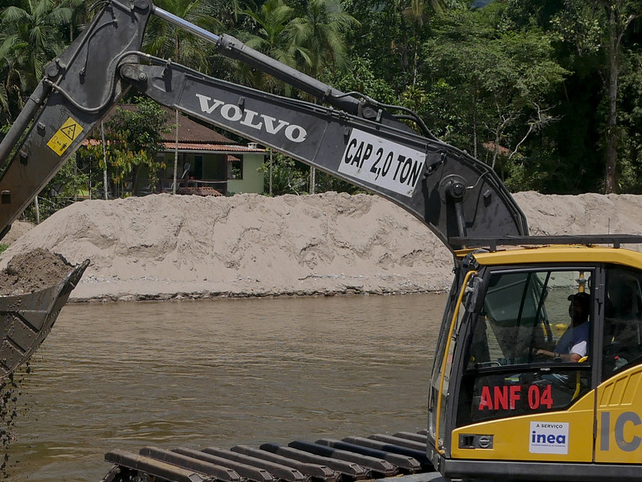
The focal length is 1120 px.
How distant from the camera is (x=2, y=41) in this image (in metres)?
39.7

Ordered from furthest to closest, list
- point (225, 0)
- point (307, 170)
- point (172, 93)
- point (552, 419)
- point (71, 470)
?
point (225, 0), point (307, 170), point (71, 470), point (172, 93), point (552, 419)

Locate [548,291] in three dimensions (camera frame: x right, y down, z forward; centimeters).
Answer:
(135, 31, 713)

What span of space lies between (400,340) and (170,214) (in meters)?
10.8

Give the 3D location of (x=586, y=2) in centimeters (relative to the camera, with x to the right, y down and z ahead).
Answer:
(939, -862, 4315)

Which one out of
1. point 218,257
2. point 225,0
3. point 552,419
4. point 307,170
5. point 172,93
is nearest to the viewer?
point 552,419

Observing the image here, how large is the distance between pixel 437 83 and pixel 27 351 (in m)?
37.1

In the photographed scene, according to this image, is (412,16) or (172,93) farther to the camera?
(412,16)

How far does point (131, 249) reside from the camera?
95.2 feet

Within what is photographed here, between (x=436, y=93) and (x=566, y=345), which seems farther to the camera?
(x=436, y=93)

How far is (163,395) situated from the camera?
1540cm

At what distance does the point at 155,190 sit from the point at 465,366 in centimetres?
3732

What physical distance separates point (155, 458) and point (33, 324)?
4.23 ft

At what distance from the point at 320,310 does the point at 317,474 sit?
60.4 feet

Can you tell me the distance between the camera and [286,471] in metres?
7.83

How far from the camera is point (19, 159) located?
8.57m

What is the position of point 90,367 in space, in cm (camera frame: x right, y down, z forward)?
(-364, 200, 1748)

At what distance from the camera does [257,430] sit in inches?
529

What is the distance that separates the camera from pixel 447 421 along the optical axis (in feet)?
22.9

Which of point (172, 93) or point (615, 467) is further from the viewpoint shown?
point (172, 93)

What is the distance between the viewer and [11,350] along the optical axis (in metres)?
7.65

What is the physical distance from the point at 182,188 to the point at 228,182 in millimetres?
2578

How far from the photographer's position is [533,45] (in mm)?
43641
